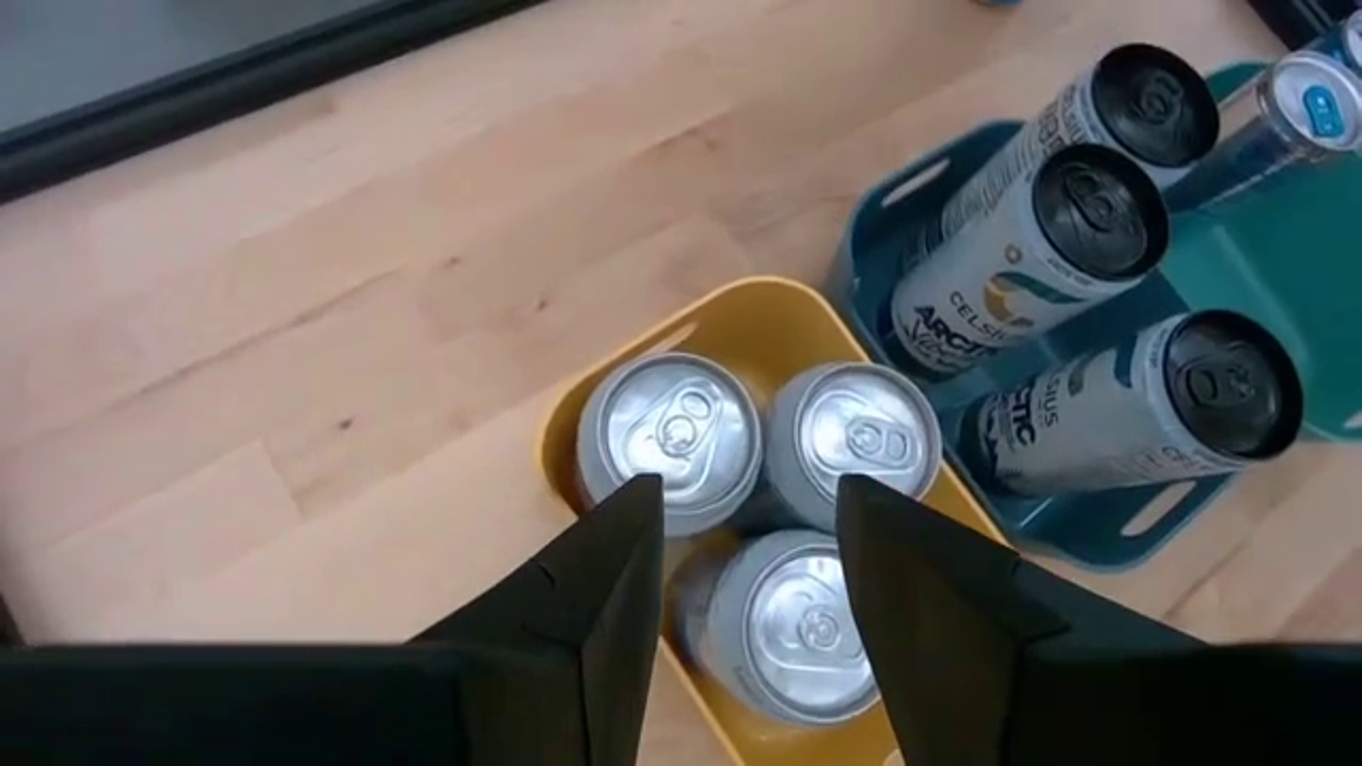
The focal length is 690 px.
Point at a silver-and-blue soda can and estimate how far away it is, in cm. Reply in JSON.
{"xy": [1292, 113], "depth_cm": 30.6}
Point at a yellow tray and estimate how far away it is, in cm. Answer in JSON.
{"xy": [762, 326], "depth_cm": 32.1}
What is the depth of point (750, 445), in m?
0.234
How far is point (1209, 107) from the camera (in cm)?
26.5
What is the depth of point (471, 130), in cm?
37.4
